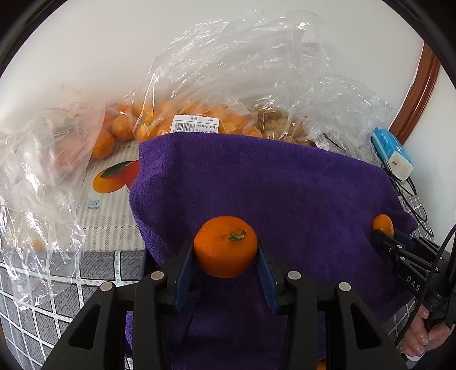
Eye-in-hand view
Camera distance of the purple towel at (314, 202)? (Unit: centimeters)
18.1 cm.

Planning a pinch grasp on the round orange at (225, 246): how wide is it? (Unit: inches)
1.5 in.

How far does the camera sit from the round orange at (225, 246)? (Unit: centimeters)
9.8 cm.

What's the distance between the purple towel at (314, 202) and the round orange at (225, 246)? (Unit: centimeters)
13.2 cm.

